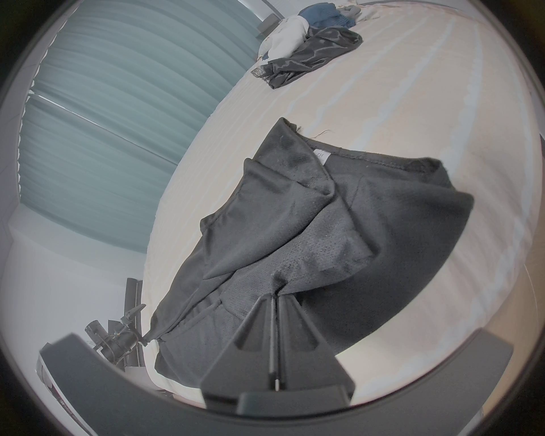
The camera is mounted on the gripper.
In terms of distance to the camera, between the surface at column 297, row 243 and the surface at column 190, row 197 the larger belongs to the surface at column 190, row 197.
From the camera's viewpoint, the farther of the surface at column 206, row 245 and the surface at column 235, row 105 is the surface at column 235, row 105.
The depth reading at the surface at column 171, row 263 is 38 centimetres.
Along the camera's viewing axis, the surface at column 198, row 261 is 21 centimetres out.
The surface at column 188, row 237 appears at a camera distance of 32 centimetres.
